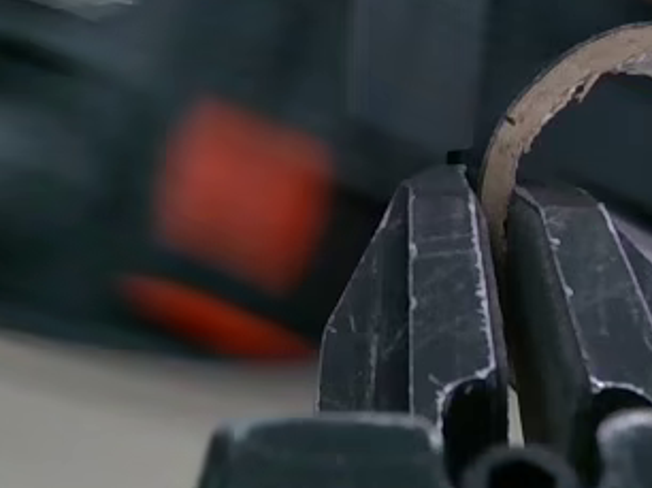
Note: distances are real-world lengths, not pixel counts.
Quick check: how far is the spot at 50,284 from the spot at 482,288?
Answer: Around 12 centimetres.
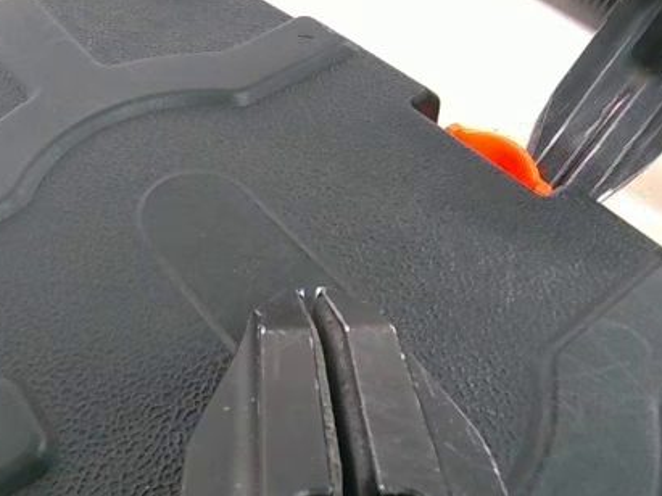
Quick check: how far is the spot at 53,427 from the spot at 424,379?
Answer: Around 6 centimetres.
